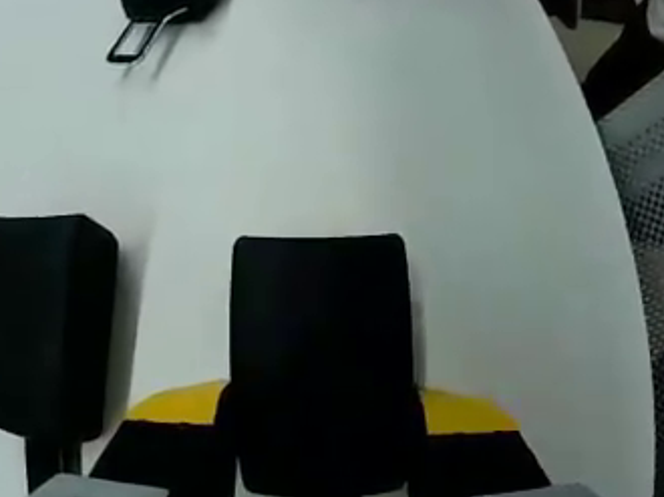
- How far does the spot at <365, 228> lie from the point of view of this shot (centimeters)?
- Somewhere near 15.3 centimeters.
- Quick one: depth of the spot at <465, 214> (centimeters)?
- Around 15.6 centimeters.
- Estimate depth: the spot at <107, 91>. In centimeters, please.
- I'd say 17.3 centimeters.
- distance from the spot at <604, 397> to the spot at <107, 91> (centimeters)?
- My estimate is 25.0 centimeters.
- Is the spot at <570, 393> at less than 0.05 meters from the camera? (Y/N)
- N.
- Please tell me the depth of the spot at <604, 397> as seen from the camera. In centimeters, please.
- Estimated at 13.1 centimeters.
